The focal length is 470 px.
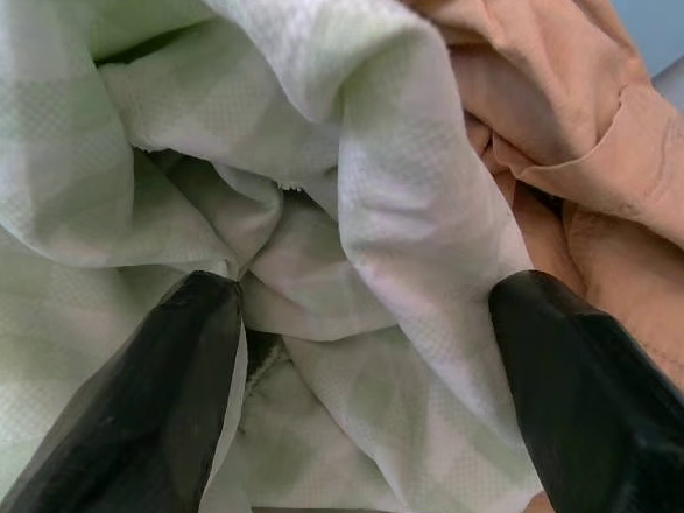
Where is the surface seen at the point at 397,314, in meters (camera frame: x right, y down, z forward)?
(0.011, 0.011, 0.091)

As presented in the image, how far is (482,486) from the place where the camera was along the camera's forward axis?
0.104 metres

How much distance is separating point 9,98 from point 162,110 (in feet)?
0.071

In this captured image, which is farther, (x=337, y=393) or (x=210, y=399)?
(x=337, y=393)

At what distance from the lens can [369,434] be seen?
11.1 centimetres

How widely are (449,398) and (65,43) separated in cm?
9.5

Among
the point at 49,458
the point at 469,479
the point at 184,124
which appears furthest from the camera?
the point at 469,479

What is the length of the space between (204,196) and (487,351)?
0.070 m

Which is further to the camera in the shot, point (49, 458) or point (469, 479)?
point (469, 479)

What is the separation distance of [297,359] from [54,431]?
0.065 metres

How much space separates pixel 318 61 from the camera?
6.1cm

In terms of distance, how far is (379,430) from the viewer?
11.1 cm

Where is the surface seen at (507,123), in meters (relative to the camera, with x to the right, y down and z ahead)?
(0.042, -0.034, 0.122)

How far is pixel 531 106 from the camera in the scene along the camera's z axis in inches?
4.59

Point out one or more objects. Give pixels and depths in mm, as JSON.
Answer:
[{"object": "checked cloth", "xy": [340, 174], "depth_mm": 78}]

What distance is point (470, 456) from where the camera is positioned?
0.103 metres

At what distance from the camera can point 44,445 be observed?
59mm

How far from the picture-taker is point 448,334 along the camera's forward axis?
0.092m
